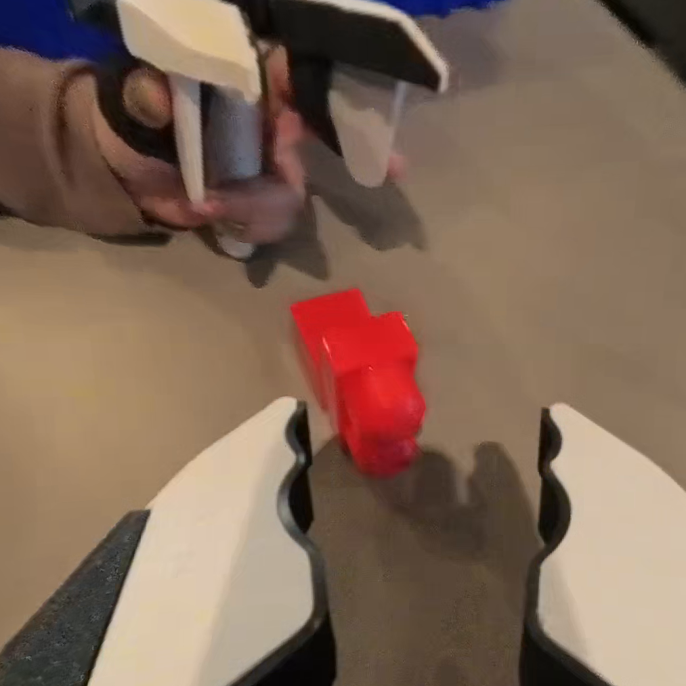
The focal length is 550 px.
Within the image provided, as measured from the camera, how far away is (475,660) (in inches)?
7.19

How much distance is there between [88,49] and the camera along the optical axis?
367 millimetres

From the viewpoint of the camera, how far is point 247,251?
0.300 m

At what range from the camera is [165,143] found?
9.46 inches

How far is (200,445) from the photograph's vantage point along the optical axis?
0.242 meters

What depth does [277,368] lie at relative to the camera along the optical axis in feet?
0.867

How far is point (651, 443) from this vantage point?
23.5cm

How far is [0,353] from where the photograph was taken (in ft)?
0.890
